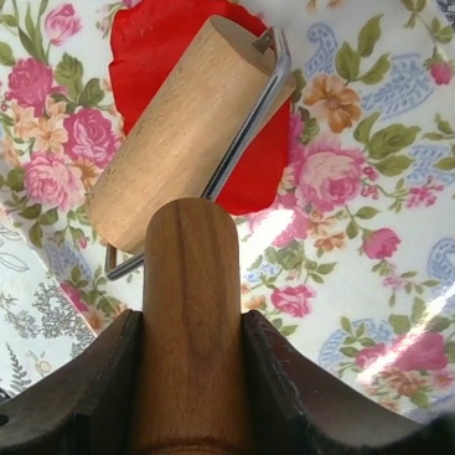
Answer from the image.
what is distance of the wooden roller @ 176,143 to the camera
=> 19.3 centimetres
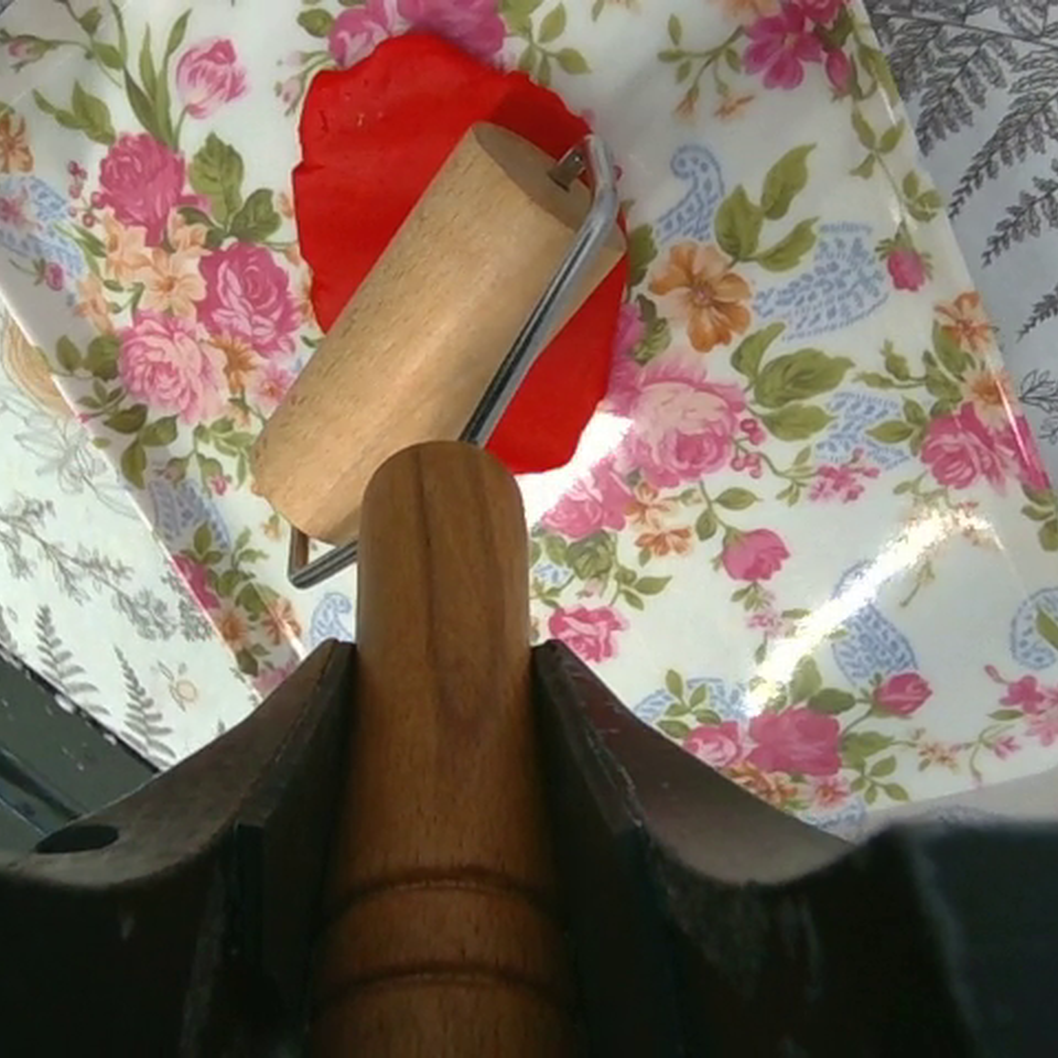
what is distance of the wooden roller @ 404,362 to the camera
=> 19.5 centimetres
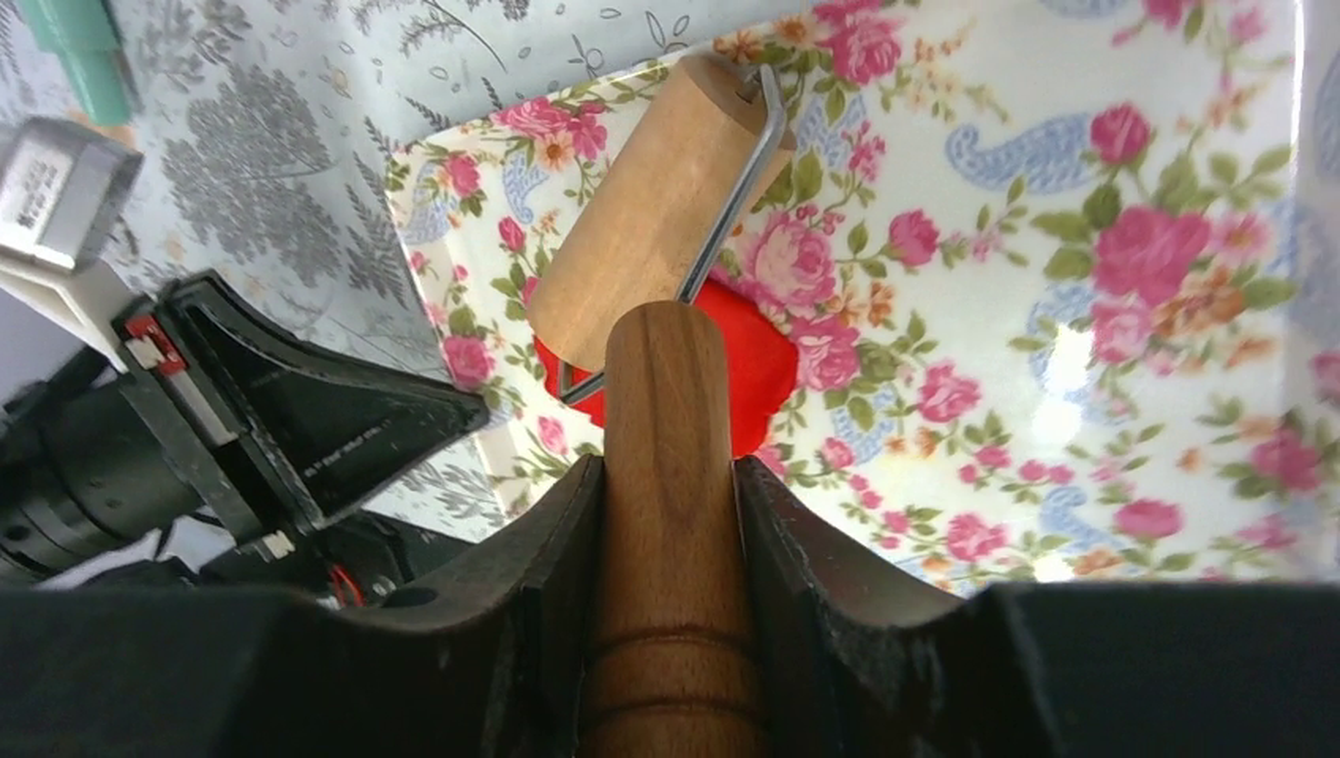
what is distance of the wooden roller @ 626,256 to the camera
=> 19.8 centimetres
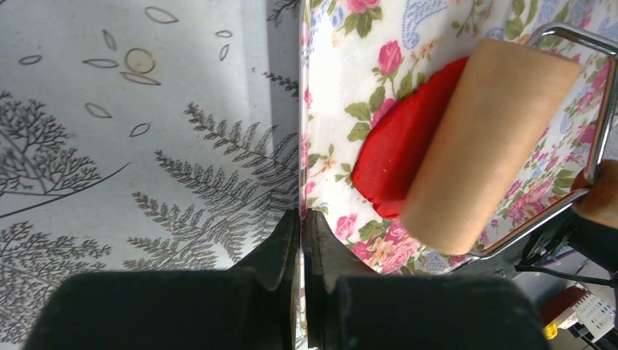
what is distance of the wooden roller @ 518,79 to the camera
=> 11.7 centimetres
